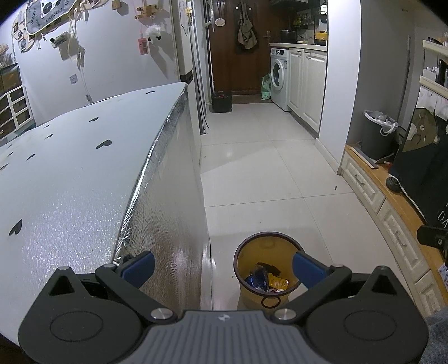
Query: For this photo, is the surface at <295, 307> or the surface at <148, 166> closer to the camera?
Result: surface at <295, 307>
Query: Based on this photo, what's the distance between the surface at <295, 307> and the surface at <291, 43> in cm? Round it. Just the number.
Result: 302
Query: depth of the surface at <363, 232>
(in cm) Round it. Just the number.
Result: 99
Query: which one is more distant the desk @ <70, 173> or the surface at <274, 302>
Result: surface at <274, 302>
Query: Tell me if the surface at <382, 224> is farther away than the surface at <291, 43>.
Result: No
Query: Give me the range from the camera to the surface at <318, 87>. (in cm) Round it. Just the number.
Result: 147
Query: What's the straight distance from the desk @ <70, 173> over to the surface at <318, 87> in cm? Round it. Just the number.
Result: 188
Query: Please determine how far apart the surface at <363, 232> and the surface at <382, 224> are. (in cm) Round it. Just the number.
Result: 13
